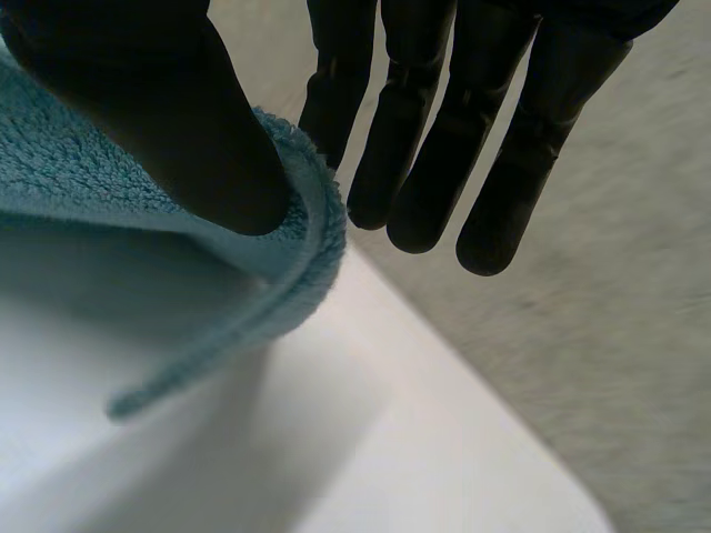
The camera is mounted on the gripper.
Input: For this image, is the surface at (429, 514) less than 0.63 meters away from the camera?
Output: yes
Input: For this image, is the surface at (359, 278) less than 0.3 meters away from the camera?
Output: no
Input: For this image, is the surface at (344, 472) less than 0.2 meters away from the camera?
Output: no
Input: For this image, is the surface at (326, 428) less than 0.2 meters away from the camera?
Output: no
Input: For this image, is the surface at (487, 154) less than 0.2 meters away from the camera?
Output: no
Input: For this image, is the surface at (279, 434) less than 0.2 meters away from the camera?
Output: no
